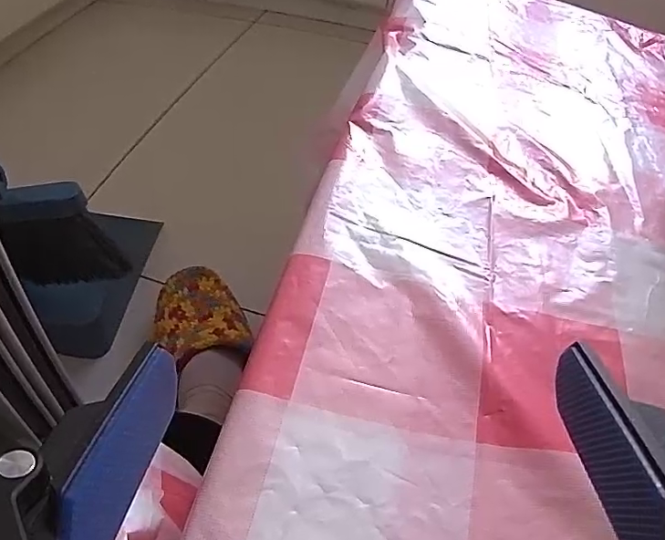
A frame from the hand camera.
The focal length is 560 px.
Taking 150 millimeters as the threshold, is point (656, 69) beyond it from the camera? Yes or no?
Yes.

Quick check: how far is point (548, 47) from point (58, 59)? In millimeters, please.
Looks like 1104 millimeters.

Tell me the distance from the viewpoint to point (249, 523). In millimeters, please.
I'd estimate 134 millimeters.

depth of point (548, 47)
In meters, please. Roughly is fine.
Point (548, 47) sits about 0.35 meters away.

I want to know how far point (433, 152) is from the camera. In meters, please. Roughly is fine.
0.25 meters from the camera.

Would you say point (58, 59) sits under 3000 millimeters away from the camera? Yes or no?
Yes.

